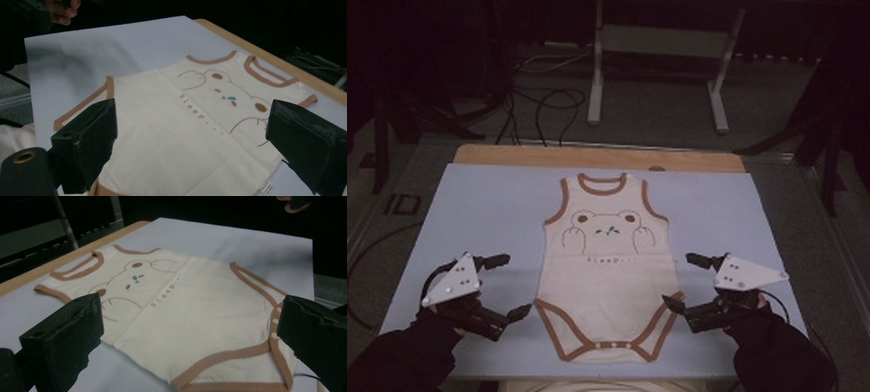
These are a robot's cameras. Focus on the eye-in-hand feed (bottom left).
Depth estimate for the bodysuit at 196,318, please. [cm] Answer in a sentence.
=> Relative to the camera, the bodysuit at 196,318 sits at a depth of 26.4 centimeters.
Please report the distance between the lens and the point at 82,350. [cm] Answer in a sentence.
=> Relative to the camera, the point at 82,350 sits at a depth of 7.1 centimeters.
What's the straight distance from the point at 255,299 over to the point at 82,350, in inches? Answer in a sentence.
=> The 3D distance between the point at 255,299 and the point at 82,350 comes to 11.0 inches.
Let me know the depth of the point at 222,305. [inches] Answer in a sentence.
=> From where the picture was taken, the point at 222,305 is about 11.2 inches away.
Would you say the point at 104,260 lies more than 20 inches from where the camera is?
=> no
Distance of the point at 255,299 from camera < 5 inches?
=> no
